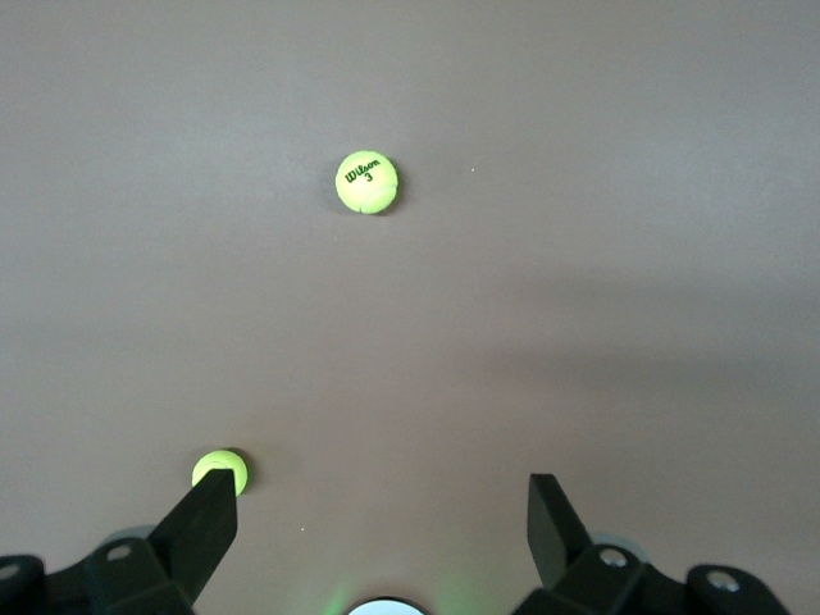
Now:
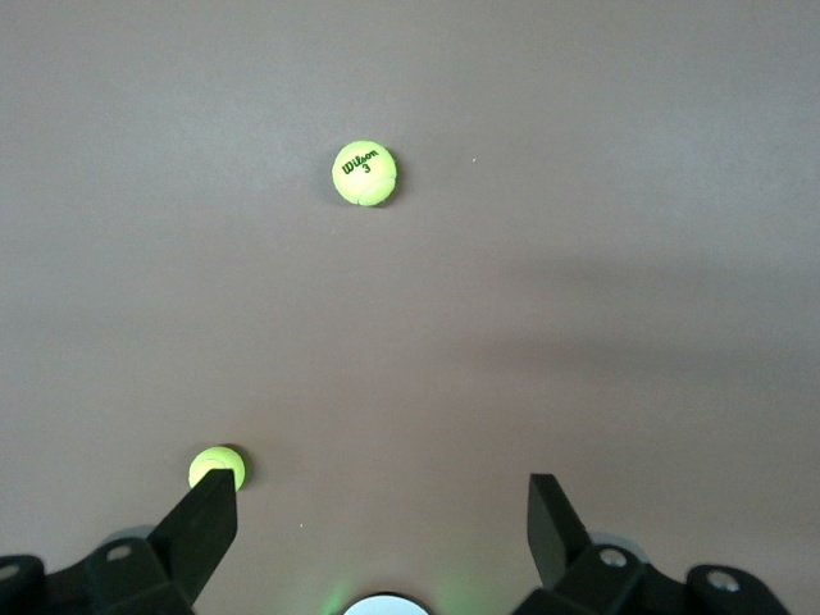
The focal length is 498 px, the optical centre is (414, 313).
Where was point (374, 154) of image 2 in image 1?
[376, 163]
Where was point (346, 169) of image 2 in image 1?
[349, 178]
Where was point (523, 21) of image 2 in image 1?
[519, 36]
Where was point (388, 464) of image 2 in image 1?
[389, 468]
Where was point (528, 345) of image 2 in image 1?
[526, 349]
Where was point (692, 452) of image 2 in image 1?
[688, 456]
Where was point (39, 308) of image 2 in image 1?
[47, 313]
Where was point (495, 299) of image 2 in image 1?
[493, 304]
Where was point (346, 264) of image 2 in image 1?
[348, 270]
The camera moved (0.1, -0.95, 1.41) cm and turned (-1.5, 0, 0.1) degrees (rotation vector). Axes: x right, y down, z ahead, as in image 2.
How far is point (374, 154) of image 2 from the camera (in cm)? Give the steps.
Same point in image 1: (376, 163)
Lens distortion: small
With the camera's turn undone = (376, 163) rotated by (1.5, 0, -0.1) degrees = (375, 149)
Shift in y = 149 - 154 = -5 px, too small to triangulate
Depth by eye: about 51.5 cm
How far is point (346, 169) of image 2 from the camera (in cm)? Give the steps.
Same point in image 1: (349, 178)
Lens distortion: small
With the camera's turn undone = (349, 178) rotated by (1.5, 0, -0.1) degrees = (348, 164)
Shift in y = 164 - 169 = -5 px, too small to triangulate
Depth by eye: about 51.7 cm
